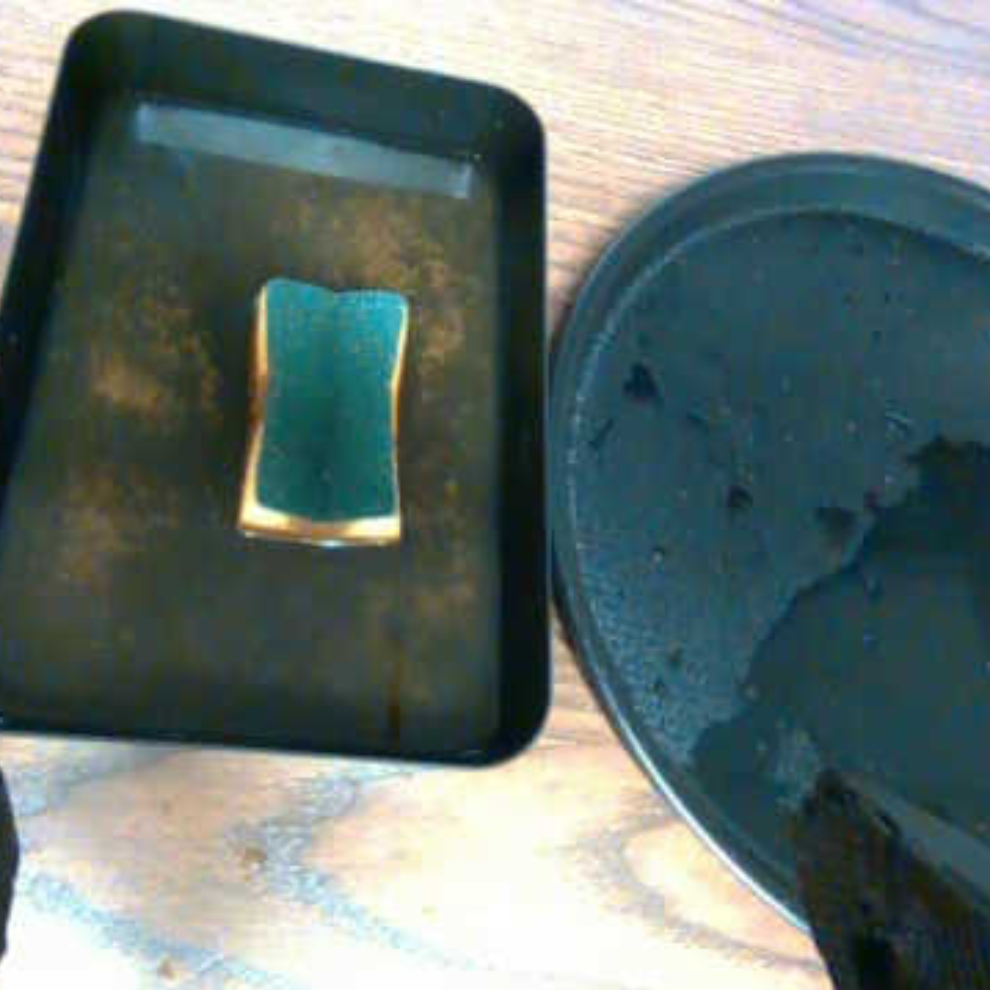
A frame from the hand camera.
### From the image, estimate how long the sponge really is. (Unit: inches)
Maybe 3.6 inches.

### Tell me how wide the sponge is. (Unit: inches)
1.9 inches wide.

